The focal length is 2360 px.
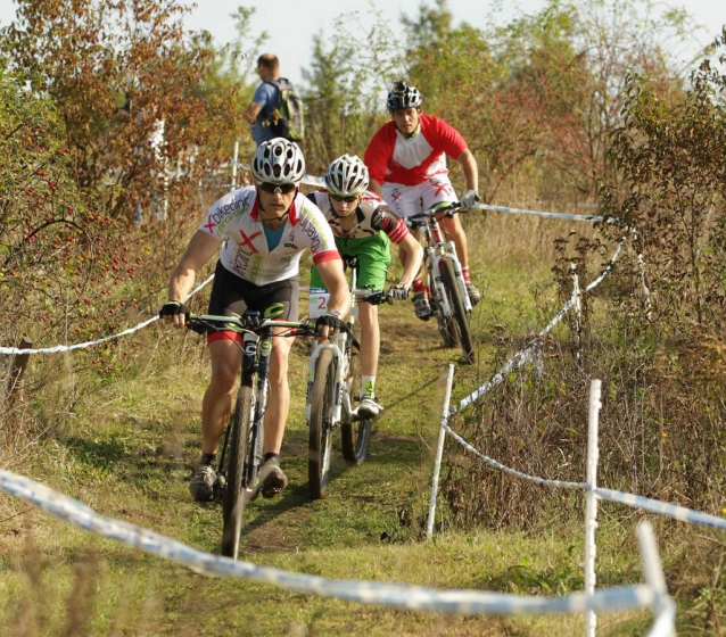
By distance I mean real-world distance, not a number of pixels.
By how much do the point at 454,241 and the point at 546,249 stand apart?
8.54 meters

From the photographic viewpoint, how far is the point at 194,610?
10.5m

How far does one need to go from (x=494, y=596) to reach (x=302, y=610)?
513 cm

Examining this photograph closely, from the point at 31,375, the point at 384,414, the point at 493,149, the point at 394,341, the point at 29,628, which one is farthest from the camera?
the point at 493,149

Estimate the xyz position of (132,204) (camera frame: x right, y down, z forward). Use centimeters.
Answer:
(-204, -101, 2091)

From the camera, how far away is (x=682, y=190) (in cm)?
1656

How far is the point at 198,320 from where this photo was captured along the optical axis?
11992 millimetres

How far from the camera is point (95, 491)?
1400cm

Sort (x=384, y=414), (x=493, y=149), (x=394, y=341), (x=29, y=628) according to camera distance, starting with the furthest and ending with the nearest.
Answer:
(x=493, y=149)
(x=394, y=341)
(x=384, y=414)
(x=29, y=628)

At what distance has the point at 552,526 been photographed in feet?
40.5

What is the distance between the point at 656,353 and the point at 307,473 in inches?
104

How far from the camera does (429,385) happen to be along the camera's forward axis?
2036cm

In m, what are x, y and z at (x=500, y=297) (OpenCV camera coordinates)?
(1.53, -0.23, 26.34)

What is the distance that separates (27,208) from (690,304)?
4.61 m

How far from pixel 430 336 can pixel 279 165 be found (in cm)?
1137

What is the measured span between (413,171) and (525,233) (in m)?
9.29

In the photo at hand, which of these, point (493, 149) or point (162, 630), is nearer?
point (162, 630)

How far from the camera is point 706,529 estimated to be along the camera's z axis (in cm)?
1045

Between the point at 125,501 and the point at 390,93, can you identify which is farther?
the point at 390,93

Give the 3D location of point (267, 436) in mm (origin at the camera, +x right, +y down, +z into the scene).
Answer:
(-515, 638, 12805)

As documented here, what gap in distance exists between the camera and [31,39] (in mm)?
19766

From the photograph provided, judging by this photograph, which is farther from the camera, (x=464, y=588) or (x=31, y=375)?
(x=31, y=375)

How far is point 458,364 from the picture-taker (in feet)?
68.6
